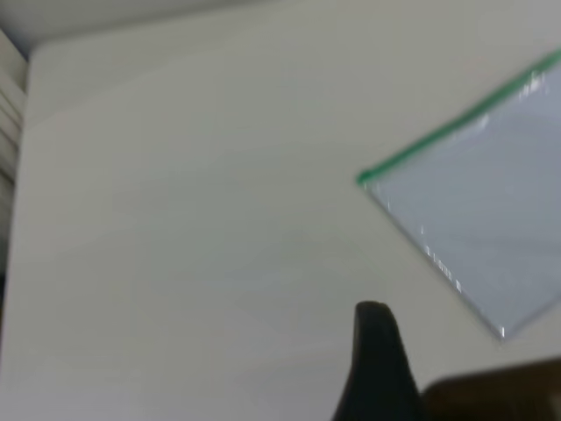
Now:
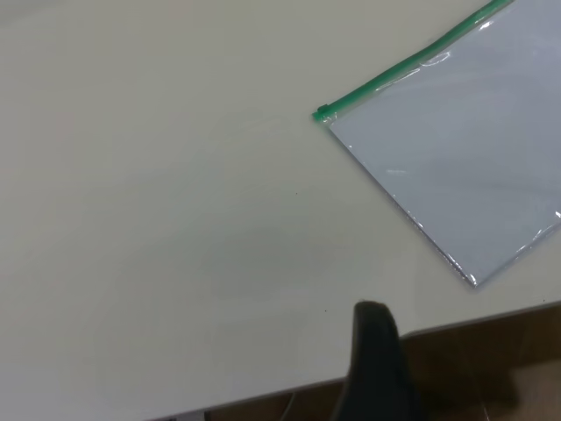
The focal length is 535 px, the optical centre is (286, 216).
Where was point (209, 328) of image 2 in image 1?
[267, 372]
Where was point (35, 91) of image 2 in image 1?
[117, 157]
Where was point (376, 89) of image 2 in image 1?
[414, 154]
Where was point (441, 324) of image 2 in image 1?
[472, 375]
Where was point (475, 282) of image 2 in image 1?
[503, 336]
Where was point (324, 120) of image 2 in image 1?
[365, 185]
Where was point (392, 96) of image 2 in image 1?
[428, 161]
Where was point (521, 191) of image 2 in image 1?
[547, 251]
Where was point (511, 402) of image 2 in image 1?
out of view
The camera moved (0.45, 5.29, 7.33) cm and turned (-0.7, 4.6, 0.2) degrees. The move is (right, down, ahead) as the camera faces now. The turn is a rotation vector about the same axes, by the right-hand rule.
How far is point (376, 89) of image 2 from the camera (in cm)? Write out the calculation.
Match in image 1: (414, 154)
Lens distortion: small
Without the rotation = (414, 154) rotated by (0.7, -4.6, -0.2) degrees = (369, 148)
Shift in y = 148 − 89 = 59 px
Pixels from centre = 148 − 216 = -68 px
Depth = (focal length × move down − pixels from centre × move ahead) / shift = (535 × 5.29 − (-68) × 7.33) / 59 = (2830.15 − (-498.44)) / 59 = 3328.59 / 59 = 56.4 cm
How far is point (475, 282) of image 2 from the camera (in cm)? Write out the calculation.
Match in image 1: (503, 336)
Lens distortion: small
Without the rotation = (503, 336) rotated by (0.7, -4.6, -0.2) degrees = (454, 325)
Shift in y = 325 − 282 = 43 px
Pixels from centre = 325 − 216 = 109 px
Depth = (focal length × move down − pixels from centre × move ahead) / shift = (535 × 5.29 − 109 × 7.33) / 43 = (2830.15 − 798.97) / 43 = 2031.18 / 43 = 47.2 cm
